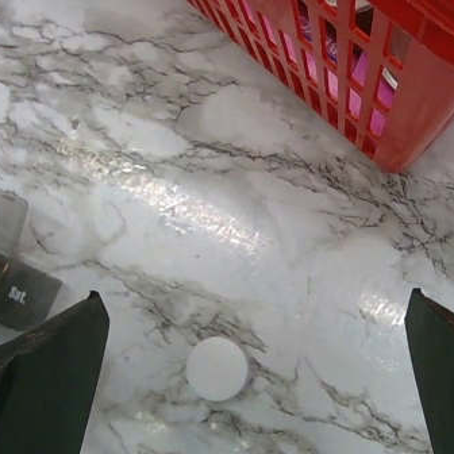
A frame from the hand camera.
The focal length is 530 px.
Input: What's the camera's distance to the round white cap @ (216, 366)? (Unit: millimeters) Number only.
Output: 325
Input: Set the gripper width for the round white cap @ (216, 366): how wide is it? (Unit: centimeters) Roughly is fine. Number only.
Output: 4
